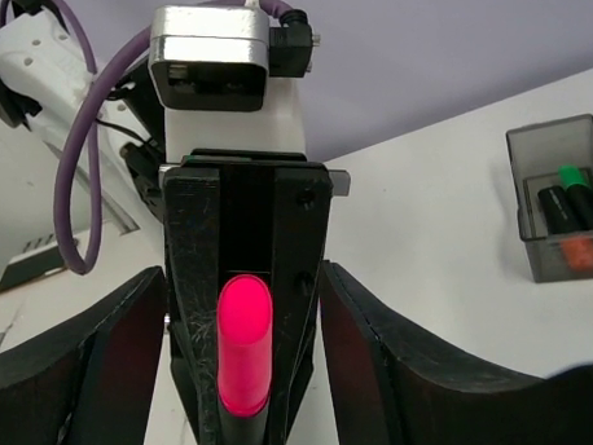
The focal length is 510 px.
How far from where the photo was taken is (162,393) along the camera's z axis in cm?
57.4

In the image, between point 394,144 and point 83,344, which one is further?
point 394,144

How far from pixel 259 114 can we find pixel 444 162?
1.609 feet

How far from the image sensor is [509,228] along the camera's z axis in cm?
54.1

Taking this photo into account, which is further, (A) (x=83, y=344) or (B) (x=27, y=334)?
(B) (x=27, y=334)

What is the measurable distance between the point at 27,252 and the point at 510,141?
874 millimetres

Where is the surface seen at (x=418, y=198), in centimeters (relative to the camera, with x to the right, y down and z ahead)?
(14.6, -2.9, 62.8)

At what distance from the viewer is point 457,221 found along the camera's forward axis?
0.577 m

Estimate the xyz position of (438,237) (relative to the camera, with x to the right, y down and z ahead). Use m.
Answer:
(0.154, 0.016, 0.571)

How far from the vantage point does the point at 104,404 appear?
0.280 feet

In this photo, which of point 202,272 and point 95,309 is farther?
point 202,272

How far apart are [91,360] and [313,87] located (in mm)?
673

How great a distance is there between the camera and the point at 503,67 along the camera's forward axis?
2.269ft

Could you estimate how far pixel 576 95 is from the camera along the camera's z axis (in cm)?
64.7

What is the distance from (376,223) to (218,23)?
0.475 metres

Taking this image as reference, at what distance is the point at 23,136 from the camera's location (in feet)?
2.659

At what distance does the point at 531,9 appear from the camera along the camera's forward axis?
0.642 meters
